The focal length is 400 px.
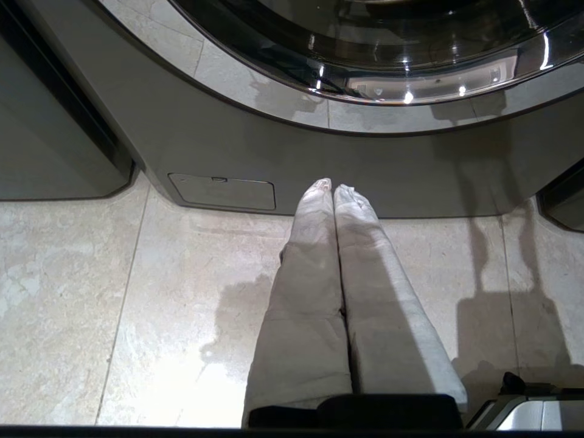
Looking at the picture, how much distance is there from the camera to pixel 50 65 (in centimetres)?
49.7

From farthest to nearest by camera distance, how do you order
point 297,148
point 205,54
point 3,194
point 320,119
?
point 3,194 > point 297,148 > point 320,119 > point 205,54

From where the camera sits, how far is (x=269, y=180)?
24.24 inches

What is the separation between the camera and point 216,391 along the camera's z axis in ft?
2.140

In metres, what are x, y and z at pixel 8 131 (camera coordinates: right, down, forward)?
(-0.385, -0.119, 0.550)

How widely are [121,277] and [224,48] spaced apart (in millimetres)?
513

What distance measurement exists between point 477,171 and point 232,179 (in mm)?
361

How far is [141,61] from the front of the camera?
39.3cm

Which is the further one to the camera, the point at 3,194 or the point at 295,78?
the point at 3,194

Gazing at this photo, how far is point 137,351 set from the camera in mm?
677

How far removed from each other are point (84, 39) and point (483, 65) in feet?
1.226

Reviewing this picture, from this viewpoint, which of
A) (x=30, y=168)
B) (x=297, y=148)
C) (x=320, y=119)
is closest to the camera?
(x=320, y=119)

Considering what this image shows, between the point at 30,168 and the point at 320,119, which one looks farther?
the point at 30,168

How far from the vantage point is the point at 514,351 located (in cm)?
67.2

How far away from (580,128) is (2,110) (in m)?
0.706

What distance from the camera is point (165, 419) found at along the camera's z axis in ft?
2.083

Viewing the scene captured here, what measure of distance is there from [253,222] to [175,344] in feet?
0.826

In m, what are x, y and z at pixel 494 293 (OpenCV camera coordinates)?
(0.360, 0.132, 0.709)

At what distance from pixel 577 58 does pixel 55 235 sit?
82.0 centimetres

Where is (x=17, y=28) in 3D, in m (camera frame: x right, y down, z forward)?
(-0.297, -0.205, 0.438)

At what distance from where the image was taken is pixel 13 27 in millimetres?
434

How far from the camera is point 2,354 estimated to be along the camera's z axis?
26.80 inches

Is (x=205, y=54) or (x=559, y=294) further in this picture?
(x=559, y=294)
